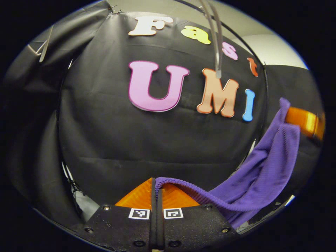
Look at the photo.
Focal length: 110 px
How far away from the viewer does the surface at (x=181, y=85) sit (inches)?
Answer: ~20.5 inches.
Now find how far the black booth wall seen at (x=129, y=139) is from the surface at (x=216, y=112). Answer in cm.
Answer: ~49.5 centimetres.
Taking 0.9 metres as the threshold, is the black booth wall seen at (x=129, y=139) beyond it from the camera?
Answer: No.
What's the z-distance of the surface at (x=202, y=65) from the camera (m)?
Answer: ~0.531 metres.
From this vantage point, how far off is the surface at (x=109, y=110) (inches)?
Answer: ~17.1 inches.
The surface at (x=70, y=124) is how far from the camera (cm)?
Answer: ~35.0 centimetres.
